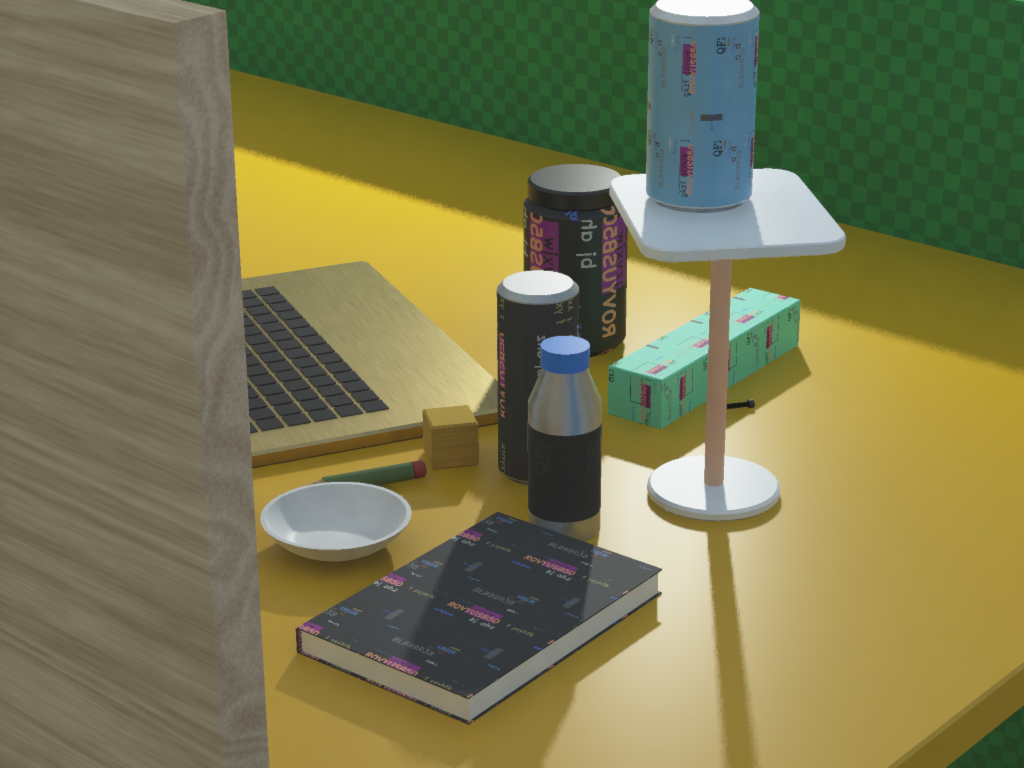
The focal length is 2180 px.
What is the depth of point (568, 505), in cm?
134.5
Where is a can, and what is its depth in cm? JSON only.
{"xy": [701, 104], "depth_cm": 130.2}
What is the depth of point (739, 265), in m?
1.815
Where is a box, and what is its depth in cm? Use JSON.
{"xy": [682, 359], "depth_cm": 153.1}
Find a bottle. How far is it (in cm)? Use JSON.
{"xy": [565, 441], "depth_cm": 132.7}
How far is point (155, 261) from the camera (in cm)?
66.0
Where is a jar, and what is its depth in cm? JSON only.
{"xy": [581, 245], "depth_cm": 159.1}
